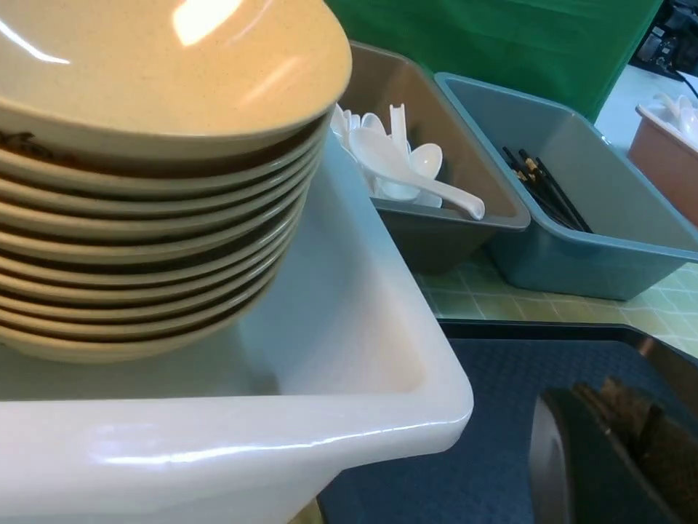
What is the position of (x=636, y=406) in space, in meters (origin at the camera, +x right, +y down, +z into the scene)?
(0.045, 0.023, 0.104)

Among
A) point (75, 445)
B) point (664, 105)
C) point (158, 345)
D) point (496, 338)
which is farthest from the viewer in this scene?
point (664, 105)

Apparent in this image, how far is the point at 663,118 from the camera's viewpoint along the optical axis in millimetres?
979

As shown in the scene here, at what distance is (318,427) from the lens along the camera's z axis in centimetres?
24.1

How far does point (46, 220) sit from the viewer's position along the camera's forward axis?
0.235 m

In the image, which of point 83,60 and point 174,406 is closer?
point 174,406

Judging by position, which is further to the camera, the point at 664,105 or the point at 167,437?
the point at 664,105

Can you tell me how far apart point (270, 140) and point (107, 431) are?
11.9 cm

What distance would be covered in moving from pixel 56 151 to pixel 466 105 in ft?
2.115

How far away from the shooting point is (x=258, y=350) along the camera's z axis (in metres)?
0.425

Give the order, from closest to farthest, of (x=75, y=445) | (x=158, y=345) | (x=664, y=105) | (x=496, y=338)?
(x=75, y=445) → (x=158, y=345) → (x=496, y=338) → (x=664, y=105)

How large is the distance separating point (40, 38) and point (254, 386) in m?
0.226

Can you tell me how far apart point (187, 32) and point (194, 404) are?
21.9 centimetres

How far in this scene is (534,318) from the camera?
0.609m

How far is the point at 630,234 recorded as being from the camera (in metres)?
0.738

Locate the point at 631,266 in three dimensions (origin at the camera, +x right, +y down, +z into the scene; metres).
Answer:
(0.270, 0.005, 0.632)

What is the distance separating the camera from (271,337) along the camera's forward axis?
1.348 feet

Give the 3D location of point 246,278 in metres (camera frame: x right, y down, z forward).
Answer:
(-0.049, 0.008, 0.314)

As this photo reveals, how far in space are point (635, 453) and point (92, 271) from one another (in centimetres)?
22.4

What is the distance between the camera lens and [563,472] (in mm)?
94

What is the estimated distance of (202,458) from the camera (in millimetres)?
222

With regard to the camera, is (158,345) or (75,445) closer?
(75,445)

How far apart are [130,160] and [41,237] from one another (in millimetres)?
46
